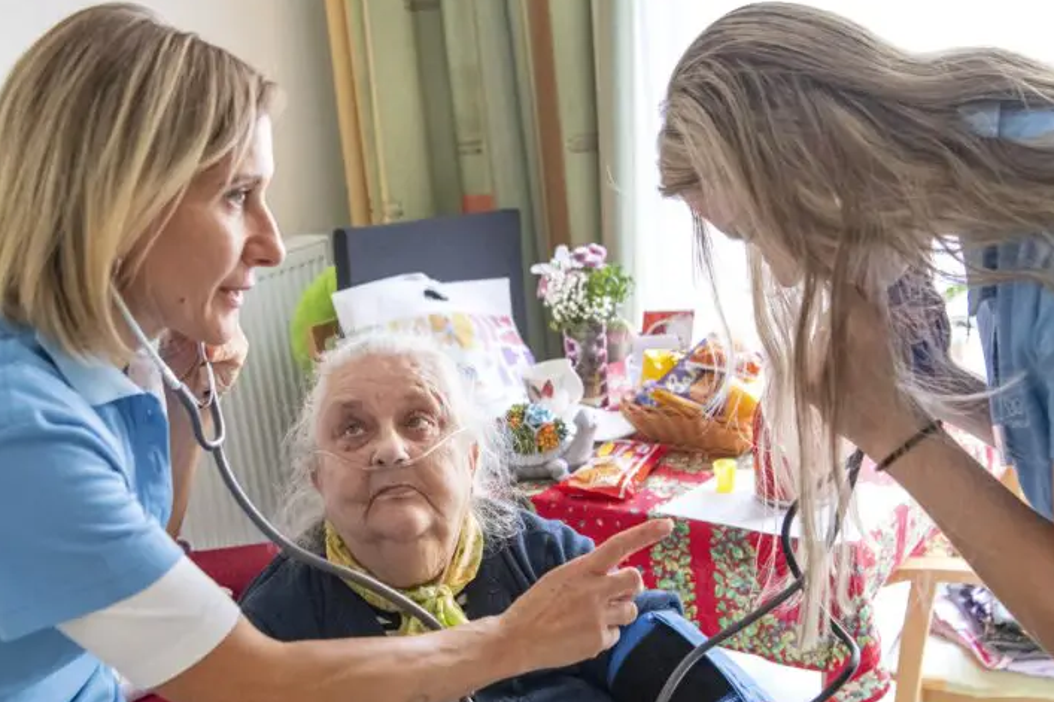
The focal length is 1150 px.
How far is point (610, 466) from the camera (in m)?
2.04
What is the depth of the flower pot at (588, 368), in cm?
258.2
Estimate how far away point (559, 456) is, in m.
2.11
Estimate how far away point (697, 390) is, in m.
2.12
